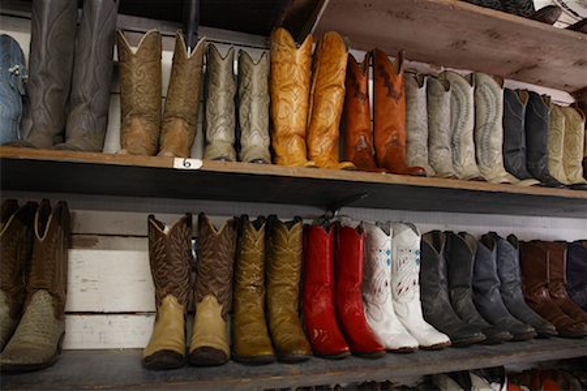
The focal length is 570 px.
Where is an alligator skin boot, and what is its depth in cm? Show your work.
Location: (168, 291)
Edge pixels: (166, 368), (176, 222)
Apparent size = √((176 − 166)² + (368 − 222)²) = 146 px
Physical size ≈ 34.2 cm
Depth = focal length × physical size / apparent size = 570 × 34.2 / 146 = 133.5 cm
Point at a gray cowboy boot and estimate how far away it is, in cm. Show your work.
Location: (219, 106)
Edge pixels: (213, 44), (219, 159)
Apparent size = √((219 − 213)² + (159 − 44)²) = 115 px
Physical size ≈ 28.3 cm
Depth = focal length × physical size / apparent size = 570 × 28.3 / 115 = 140.3 cm
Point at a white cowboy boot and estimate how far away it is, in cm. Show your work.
Location: (382, 291)
Edge pixels: (371, 223), (393, 349)
Apparent size = √((393 − 371)² + (349 − 223)²) = 128 px
Physical size ≈ 33.5 cm
Depth = focal length × physical size / apparent size = 570 × 33.5 / 128 = 149.2 cm
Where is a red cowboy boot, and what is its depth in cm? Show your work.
Location: (321, 293)
Edge pixels: (316, 224), (326, 356)
Apparent size = √((326 − 316)² + (356 − 224)²) = 132 px
Physical size ≈ 33.4 cm
Depth = focal length × physical size / apparent size = 570 × 33.4 / 132 = 144.2 cm
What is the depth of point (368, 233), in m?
1.526
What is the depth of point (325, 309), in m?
1.436
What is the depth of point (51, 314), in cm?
127.1
